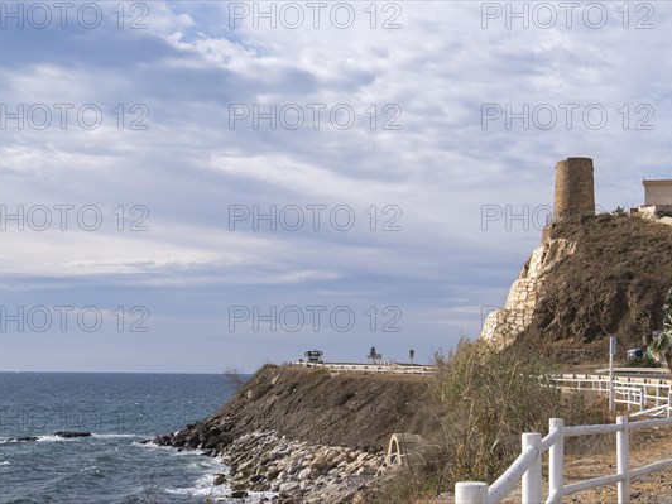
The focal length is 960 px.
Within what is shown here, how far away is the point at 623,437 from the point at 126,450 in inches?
1997

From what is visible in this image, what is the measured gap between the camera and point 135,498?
35.2 meters

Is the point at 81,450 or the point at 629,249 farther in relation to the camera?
the point at 629,249

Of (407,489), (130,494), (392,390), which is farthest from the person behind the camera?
(392,390)

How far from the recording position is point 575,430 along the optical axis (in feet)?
32.8

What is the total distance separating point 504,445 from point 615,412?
53.8 ft

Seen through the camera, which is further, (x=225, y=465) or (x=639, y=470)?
(x=225, y=465)

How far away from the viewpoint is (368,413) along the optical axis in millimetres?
45637

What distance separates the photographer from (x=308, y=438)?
4644cm

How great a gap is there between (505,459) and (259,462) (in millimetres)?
31309

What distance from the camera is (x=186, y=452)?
55249 mm

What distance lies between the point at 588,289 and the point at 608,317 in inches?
129

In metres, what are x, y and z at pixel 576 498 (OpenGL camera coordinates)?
(3.24, -3.32, -12.85)

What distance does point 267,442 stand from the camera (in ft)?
162

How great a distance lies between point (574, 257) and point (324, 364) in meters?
25.1

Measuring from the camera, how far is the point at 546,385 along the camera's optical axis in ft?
67.4

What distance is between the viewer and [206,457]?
52034 millimetres

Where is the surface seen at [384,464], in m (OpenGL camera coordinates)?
(1.50, -6.53, -29.48)

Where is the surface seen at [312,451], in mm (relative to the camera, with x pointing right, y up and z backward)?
(-1050, -8982, -43149)

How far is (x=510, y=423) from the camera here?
54.5 ft

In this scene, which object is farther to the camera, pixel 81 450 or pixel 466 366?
pixel 81 450

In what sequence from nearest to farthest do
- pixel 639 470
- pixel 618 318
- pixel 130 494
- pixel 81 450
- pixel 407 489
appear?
pixel 639 470 → pixel 407 489 → pixel 130 494 → pixel 81 450 → pixel 618 318

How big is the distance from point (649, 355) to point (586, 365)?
23.7ft
